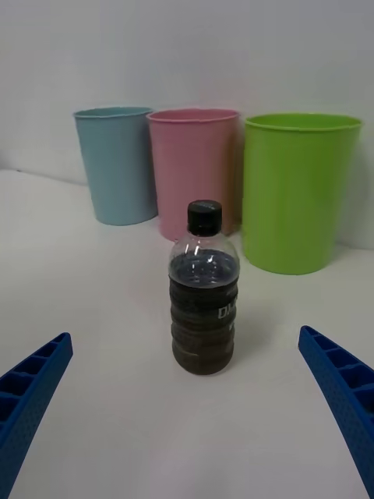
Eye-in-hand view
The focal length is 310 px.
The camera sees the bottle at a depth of 0.271 meters.
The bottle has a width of 0.064 meters.
